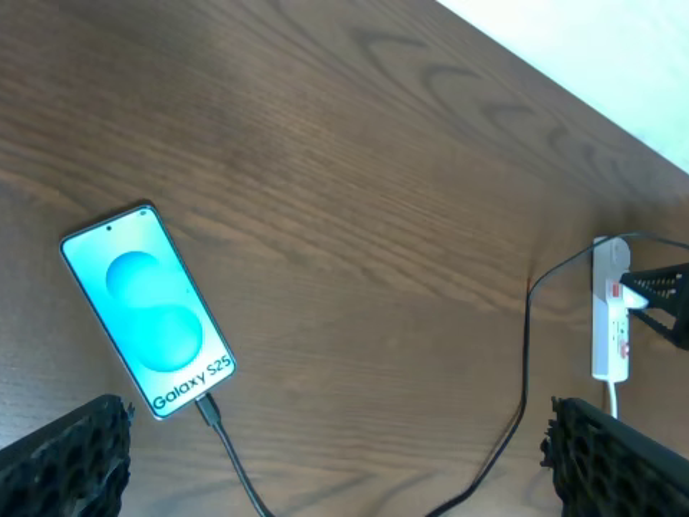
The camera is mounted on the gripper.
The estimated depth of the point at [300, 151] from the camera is 43.1 cm.
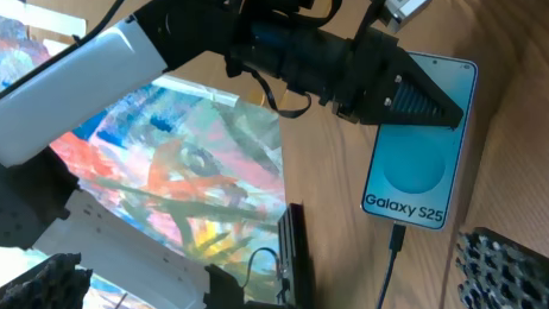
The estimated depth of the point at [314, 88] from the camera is 32.8 cm.
